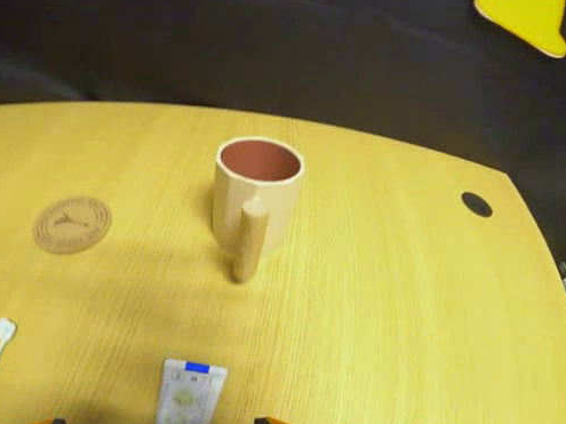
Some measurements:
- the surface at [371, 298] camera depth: 34.6 cm
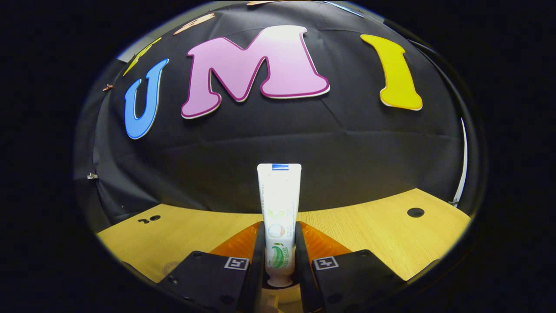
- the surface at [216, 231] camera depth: 29.8 cm
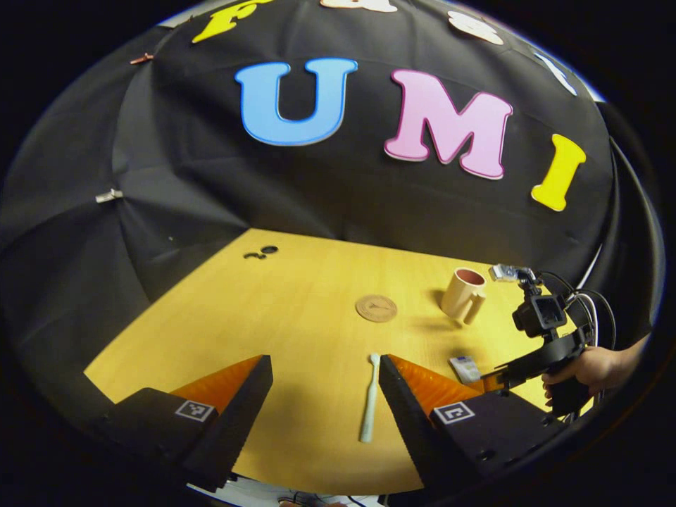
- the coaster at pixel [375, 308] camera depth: 44.9 cm
